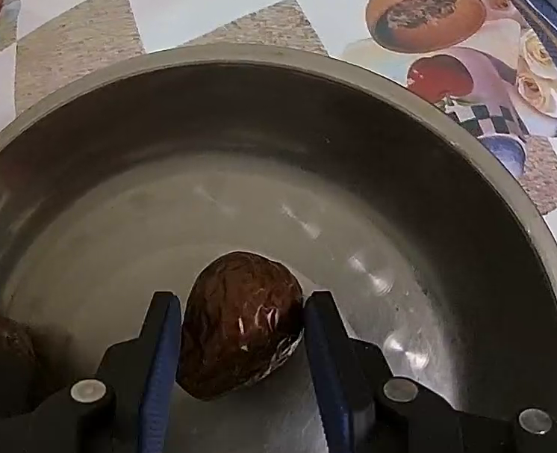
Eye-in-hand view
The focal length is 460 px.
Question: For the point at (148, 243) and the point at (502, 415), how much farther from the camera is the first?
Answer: 1.5 inches

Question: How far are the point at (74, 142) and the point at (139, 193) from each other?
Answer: 1.2 inches

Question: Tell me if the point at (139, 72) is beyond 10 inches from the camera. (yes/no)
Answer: No

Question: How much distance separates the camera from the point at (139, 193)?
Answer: 6.3 inches

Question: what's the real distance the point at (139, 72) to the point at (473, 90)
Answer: 4.7 inches

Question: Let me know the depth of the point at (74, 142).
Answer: 5.9 inches

